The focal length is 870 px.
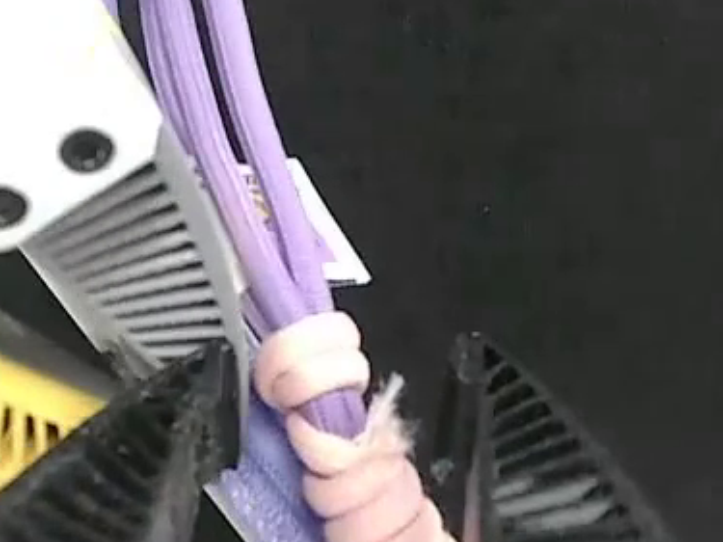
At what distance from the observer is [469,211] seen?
0.376 meters

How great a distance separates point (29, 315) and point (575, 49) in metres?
0.267

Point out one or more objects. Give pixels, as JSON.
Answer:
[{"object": "purple fabric pouch", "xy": [274, 529]}]

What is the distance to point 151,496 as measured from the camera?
0.343 ft

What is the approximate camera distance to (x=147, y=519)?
0.101 metres

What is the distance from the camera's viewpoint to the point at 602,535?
3.85 inches

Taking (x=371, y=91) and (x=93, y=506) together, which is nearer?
(x=93, y=506)

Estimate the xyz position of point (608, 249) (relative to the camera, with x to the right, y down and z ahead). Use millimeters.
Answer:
(112, -10, 410)

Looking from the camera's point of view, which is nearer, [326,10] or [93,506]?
[93,506]

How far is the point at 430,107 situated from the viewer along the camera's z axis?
36.8cm

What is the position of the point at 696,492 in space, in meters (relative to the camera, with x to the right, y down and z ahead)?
(0.159, 0.105, 0.432)

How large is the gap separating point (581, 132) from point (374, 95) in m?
0.105

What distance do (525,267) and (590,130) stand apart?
0.236 ft

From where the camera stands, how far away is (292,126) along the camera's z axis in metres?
0.339

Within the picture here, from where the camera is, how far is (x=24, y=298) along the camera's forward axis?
10.35 inches

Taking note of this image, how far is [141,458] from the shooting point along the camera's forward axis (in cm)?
11.0

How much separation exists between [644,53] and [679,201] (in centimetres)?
7.2

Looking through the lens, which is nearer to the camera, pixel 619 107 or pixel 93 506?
pixel 93 506
